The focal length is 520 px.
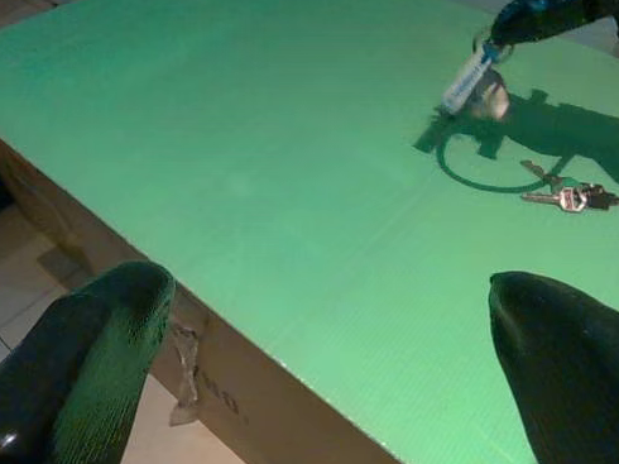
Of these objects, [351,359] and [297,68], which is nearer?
[351,359]

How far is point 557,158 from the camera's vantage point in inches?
16.24

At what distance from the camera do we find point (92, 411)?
0.066m

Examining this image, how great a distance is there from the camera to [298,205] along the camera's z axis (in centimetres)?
36.1

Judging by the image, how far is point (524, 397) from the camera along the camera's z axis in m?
0.087

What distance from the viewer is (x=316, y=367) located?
28.3 cm

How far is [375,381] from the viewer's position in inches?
11.07

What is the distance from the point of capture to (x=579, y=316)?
7.9 cm

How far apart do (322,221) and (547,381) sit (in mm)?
274

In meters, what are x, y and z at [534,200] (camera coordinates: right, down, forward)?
(0.165, -0.023, 0.380)

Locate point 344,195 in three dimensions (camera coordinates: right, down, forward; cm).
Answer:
(2.4, -2.6, 37.0)

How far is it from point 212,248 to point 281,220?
5.1 cm

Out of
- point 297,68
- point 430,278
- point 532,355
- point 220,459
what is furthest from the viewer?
point 220,459

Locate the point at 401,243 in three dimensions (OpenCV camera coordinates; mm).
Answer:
(61, 8, 345)

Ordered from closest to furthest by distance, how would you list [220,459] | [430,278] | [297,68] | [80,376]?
[80,376]
[430,278]
[297,68]
[220,459]

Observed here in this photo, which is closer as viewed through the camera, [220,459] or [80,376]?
[80,376]

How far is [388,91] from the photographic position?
0.456 m

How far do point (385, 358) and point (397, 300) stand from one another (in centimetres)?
4.1

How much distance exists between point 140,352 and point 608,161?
0.431 m

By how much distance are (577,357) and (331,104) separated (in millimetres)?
386

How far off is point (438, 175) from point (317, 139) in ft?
0.321

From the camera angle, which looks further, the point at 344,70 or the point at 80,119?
the point at 344,70

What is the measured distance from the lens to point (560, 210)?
377 millimetres
